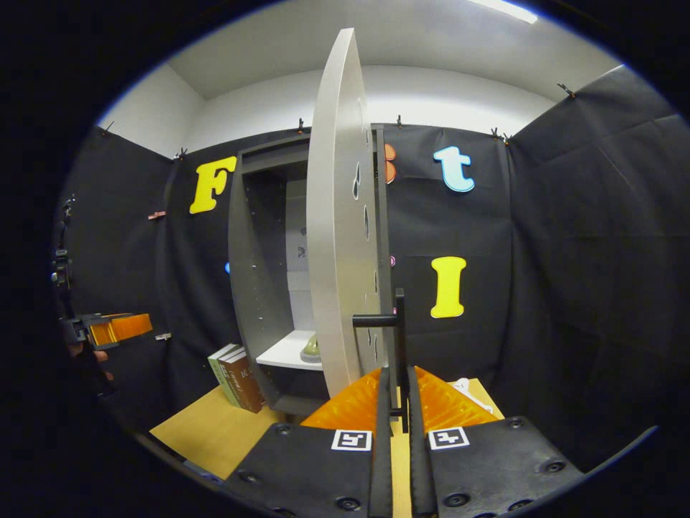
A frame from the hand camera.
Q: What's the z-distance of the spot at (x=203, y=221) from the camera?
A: That's 98.0 centimeters.
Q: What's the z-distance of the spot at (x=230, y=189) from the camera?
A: That's 97.4 centimeters.
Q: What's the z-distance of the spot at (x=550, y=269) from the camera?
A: That's 61.3 centimeters.
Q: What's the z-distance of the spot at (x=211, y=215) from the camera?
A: That's 97.8 centimeters.
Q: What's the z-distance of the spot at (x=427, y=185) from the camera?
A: That's 88.9 centimeters.
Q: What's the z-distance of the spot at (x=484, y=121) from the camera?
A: That's 88.2 centimeters.
